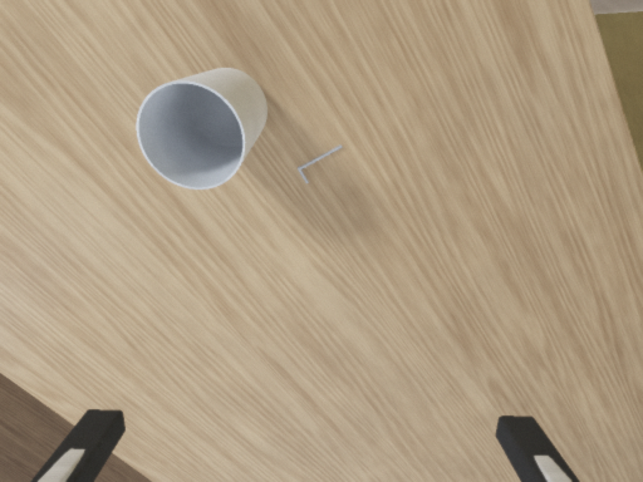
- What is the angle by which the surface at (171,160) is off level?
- 90°
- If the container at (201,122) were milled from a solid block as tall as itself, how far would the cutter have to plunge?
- 84 millimeters
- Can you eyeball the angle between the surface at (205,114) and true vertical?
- 90°
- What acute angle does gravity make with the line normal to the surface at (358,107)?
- 0°
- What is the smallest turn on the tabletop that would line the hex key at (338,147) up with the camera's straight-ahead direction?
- 59°
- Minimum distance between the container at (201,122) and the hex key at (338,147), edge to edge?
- 37 millimeters
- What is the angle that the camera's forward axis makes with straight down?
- 28°
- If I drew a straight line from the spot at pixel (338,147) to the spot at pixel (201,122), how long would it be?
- 102 millimeters
